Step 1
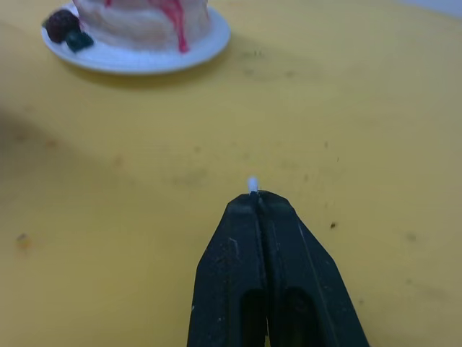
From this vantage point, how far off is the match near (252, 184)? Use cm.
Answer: Approx. 12 centimeters.
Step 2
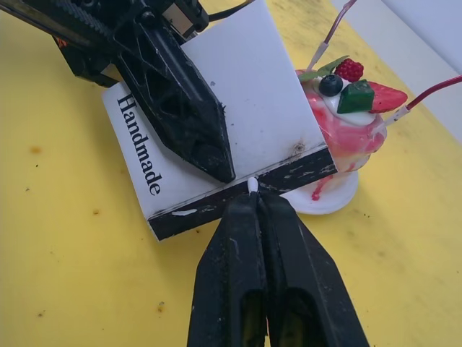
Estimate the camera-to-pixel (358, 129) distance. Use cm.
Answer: Approx. 18 centimeters.
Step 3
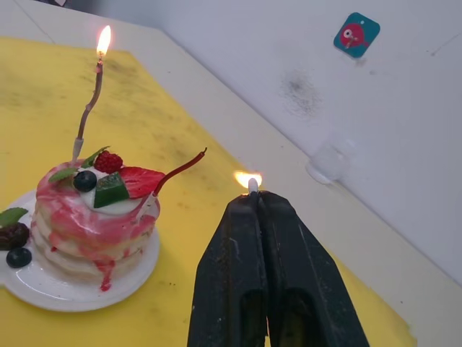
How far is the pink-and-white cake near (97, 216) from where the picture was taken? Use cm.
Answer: Approx. 16 centimeters.
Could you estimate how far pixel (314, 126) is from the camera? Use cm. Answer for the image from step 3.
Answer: Approx. 66 centimeters.
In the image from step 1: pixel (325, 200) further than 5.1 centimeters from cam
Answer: Yes.
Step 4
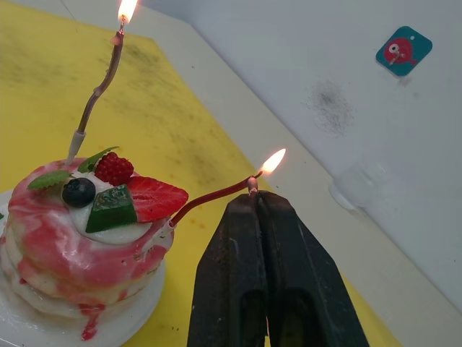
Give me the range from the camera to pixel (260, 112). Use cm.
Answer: Approx. 60 centimeters.
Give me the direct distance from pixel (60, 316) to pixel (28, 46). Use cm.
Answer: Approx. 30 centimeters.
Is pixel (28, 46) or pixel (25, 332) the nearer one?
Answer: Pixel (25, 332).
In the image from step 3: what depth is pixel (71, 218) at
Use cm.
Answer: Approx. 16 centimeters.
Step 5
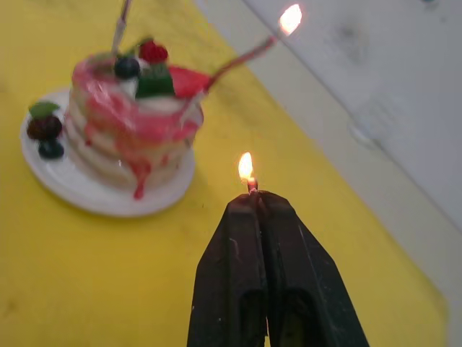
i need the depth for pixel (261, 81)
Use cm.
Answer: Approx. 44 centimeters.
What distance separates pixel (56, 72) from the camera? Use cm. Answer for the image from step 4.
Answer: Approx. 30 centimeters.
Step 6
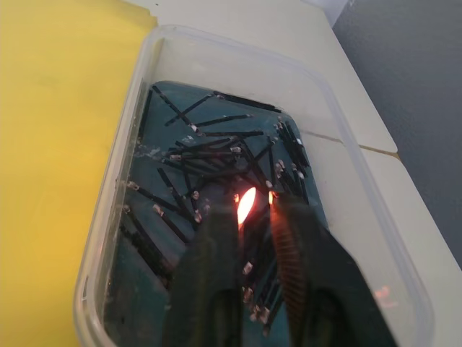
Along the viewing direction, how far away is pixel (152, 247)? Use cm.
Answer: Approx. 14 centimeters.
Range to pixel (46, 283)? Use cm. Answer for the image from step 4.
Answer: Approx. 13 centimeters.
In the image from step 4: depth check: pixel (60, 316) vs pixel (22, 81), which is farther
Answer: Pixel (22, 81).
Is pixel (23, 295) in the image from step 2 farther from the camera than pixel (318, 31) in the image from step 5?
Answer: No.
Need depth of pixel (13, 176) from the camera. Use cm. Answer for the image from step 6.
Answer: Approx. 14 centimeters.
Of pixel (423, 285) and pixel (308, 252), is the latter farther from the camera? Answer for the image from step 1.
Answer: No.
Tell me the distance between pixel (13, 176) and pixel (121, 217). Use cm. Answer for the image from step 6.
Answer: Approx. 6 centimeters.
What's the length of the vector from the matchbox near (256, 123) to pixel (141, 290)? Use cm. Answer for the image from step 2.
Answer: Approx. 11 centimeters.
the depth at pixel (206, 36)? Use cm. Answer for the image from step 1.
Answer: Approx. 19 centimeters.
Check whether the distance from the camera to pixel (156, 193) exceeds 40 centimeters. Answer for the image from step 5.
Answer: No.
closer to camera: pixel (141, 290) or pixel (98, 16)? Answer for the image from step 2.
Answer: Pixel (98, 16).
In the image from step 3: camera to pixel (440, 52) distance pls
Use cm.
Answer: Approx. 51 centimeters.
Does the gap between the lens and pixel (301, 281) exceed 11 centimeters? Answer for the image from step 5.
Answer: No.
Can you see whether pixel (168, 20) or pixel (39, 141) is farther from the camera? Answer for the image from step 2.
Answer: Pixel (39, 141).
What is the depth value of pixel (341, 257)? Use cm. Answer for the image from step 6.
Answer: Approx. 7 centimeters.
